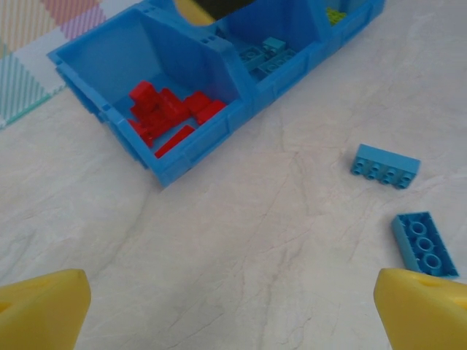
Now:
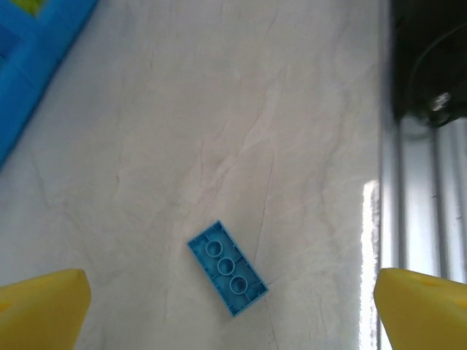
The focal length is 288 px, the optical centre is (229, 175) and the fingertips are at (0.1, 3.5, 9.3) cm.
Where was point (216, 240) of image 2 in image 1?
[420, 224]
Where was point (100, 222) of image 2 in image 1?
[318, 175]
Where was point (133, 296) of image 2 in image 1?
[330, 233]
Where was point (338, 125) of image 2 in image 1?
out of view
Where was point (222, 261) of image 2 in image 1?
[422, 239]
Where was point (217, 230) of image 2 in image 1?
[419, 219]
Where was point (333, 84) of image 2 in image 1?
out of view
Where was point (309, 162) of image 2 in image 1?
out of view
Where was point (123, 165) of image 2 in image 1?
[347, 146]
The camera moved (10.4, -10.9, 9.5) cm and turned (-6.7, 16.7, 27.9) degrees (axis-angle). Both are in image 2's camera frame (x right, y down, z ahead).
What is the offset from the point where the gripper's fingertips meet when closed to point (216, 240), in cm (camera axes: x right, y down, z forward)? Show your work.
In image 1: (420, 224)
Lens distortion: small
Without the rotation = (420, 224) rotated by (6.7, -16.7, -27.9) degrees = (312, 123)
Shift in y = 123 - 240 = -117 px
Pixels from centre = 123 - 175 = -52 px
Depth = (focal length * move down - pixels from centre * move ahead) / shift = (288 * (-10.9) - (-52) * 9.5) / (-117) = (-3139.2 - (-494)) / (-117) = -2645.2 / (-117) = 22.6 cm
Right of the camera = (x - centre x) * depth / focal length = (216 - 229) * 22.6 / 288 = -1.0 cm
Down from the camera = (y - centre y) * depth / focal length = (240 - 175) * 22.6 / 288 = 5.1 cm
Offset = (right, down, depth) - fingertips = (-1.0, 5.1, 22.6) - (0.1, 3.5, 9.3) = (-1.1, 1.6, 13.3) cm
Would the fingertips close on that exact spot? no
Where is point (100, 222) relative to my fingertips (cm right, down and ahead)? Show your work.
In image 1: (318, 175)
Lens distortion: small
Without the rotation = (318, 175) rotated by (6.7, -16.7, -27.9) degrees = (217, 122)
Shift in x = 217 - 100 = 117 px
Pixels from centre = 217 - 229 = -12 px
Depth = (focal length * move right - pixels from centre * move ahead) / shift = (288 * 10.4 - (-12) * 9.5) / 117 = (2995.2 - (-114)) / 117 = 3109.2 / 117 = 26.6 cm
Right of the camera = (x - centre x) * depth / focal length = (100 - 229) * 26.6 / 288 = -11.9 cm
Down from the camera = (y - centre y) * depth / focal length = (222 - 175) * 26.6 / 288 = 4.3 cm
Offset = (right, down, depth) - fingertips = (-11.9, 4.3, 26.6) - (0.1, 3.5, 9.3) = (-12.0, 0.8, 17.3) cm
Would the fingertips close on that exact spot? no
